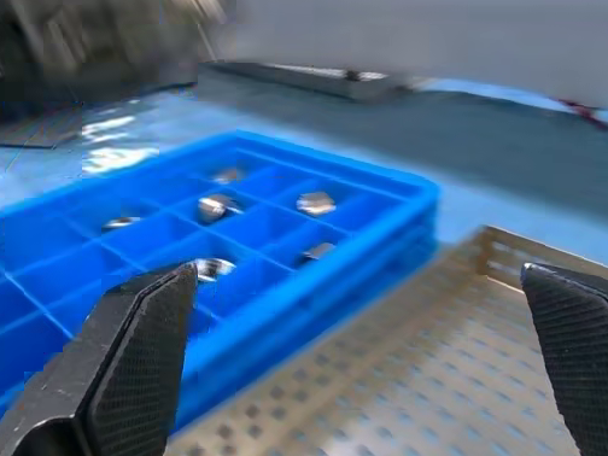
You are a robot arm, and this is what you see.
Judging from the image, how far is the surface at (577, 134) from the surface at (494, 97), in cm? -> Approx. 18.1 cm
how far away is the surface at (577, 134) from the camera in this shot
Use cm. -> Approx. 59.0 cm
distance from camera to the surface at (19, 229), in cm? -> Approx. 33.5 cm
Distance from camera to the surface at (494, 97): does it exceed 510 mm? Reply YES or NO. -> YES
